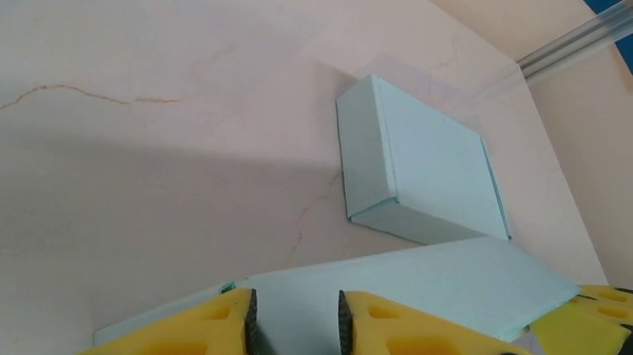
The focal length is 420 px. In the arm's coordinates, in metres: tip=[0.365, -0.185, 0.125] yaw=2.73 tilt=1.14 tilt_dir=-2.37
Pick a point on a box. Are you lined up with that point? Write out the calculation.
Box: pixel (416, 168)
Spot straight below the gripper: (296, 314)
Gap right in the picture ~ 0.163 m
Gap up in the picture ~ 0.128 m
Picture right, in the arm's axes = (cos(yaw), sin(yaw)) = (cos(2.73), sin(2.73)) = (-0.916, 0.400)
Picture up, in the arm's axes = (-sin(yaw), cos(yaw)) = (-0.400, -0.916)
Move = gap right * picture right + gap up * picture up = 0.163 * (-0.916, 0.400) + 0.128 * (-0.400, -0.916) = (-0.201, -0.052) m
Goal = tip + move = (0.365, -0.185) + (-0.201, -0.052) = (0.164, -0.237) m
Distance to move = sqrt((-0.201)**2 + (-0.052)**2) = 0.208 m
Lined up (within 0.02 m)? 0.208 >= 0.02, so no
